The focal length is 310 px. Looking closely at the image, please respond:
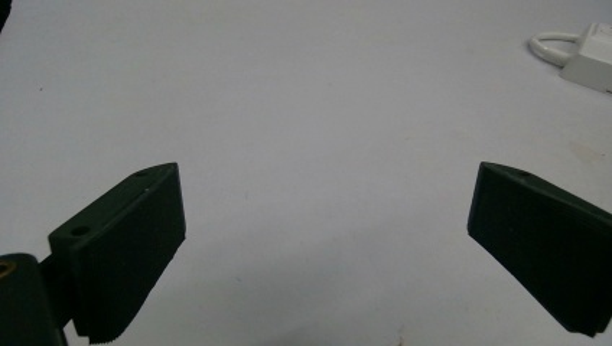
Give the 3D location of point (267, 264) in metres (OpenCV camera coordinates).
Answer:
(-0.019, 0.044, 0.152)

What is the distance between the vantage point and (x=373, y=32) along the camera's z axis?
0.311 m

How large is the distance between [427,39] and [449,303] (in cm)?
26.1

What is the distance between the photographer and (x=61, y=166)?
180 mm

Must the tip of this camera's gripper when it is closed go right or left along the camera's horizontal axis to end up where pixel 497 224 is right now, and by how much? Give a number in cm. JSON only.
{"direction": "right", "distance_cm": 4.3}

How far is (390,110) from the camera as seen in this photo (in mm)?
235

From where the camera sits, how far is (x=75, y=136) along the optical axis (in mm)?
195

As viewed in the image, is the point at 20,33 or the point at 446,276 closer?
the point at 446,276

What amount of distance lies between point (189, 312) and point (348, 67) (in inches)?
8.66

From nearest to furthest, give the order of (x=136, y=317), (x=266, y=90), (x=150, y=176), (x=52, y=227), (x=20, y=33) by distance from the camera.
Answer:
1. (x=150, y=176)
2. (x=136, y=317)
3. (x=52, y=227)
4. (x=266, y=90)
5. (x=20, y=33)

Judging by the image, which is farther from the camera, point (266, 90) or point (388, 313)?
point (266, 90)

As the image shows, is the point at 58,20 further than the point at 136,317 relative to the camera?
Yes

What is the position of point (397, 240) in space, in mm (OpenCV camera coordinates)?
(49, 36, 166)

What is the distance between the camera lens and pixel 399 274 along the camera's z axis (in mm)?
154

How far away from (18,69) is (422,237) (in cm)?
30.6

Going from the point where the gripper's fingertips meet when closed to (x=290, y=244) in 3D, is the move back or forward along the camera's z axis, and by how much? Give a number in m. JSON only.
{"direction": "forward", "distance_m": 0.049}

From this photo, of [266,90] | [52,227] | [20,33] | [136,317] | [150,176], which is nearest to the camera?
[150,176]

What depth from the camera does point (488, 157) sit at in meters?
0.211

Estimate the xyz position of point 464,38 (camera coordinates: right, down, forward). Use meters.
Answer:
(0.162, -0.139, 0.320)

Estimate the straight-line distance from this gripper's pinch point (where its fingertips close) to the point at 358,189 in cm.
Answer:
7.7

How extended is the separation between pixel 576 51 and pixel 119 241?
1.214 ft

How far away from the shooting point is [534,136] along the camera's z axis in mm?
230

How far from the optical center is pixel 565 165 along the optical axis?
0.697 ft

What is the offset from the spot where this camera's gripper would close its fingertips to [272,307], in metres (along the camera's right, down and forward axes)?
(-0.025, 0.058, 0.028)

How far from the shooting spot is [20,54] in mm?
246

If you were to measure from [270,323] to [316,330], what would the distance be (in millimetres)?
20

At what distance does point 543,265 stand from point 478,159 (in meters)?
0.150
